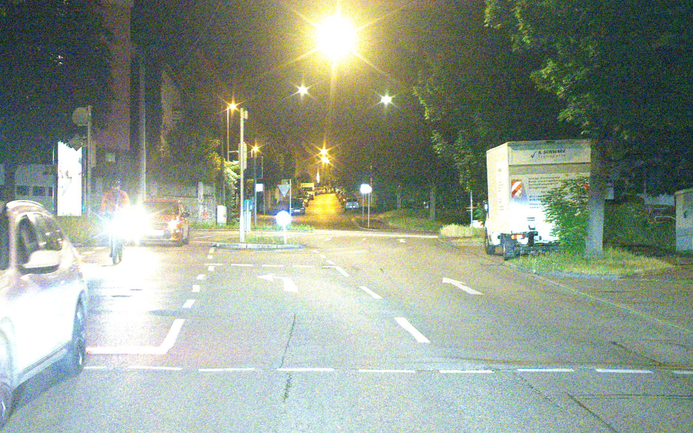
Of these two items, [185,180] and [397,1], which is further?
[185,180]

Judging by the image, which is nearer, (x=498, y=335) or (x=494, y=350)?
(x=494, y=350)

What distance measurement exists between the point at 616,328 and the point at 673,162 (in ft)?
134

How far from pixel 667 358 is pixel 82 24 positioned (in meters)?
41.0

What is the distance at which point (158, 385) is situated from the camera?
34.5 feet

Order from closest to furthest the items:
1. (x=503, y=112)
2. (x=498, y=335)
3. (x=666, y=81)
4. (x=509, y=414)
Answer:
(x=509, y=414) < (x=498, y=335) < (x=666, y=81) < (x=503, y=112)

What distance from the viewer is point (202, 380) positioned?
1083cm

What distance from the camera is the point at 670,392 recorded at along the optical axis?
34.4 ft

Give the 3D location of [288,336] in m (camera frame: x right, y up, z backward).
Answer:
(-0.66, -1.36, -14.50)

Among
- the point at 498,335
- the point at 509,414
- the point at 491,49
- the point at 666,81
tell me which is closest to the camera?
the point at 509,414

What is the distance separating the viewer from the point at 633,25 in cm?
2818

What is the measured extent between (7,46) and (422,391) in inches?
1661

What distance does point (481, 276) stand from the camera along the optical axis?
27.1 metres

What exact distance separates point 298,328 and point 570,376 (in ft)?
16.0

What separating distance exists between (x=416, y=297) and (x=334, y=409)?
36.1 ft

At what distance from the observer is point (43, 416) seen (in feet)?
29.5

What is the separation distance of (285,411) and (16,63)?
4078 cm

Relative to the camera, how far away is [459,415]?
9129 mm

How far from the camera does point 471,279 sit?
26019 mm

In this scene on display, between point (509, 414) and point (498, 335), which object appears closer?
point (509, 414)

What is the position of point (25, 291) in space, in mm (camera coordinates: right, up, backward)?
(-2262, -525, -8921)

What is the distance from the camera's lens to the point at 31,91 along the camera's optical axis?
4789 cm

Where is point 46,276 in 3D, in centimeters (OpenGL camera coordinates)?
(-229, -45, -968)
